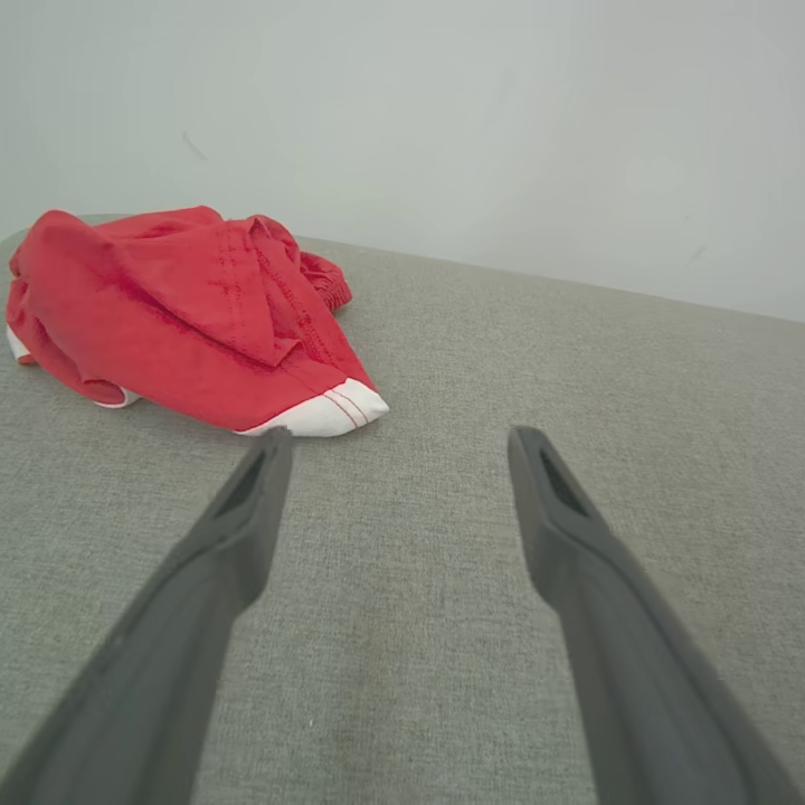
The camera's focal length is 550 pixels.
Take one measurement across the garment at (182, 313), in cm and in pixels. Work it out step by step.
Real span ~ 16.3 cm
Opposite edges: (11, 287), (346, 339)
Span in pixels = sqrt((346 - 11)**2 + (339 - 287)**2) = 339 px
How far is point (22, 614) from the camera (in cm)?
17.8
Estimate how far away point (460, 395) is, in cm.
28.2
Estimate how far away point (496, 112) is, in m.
0.528
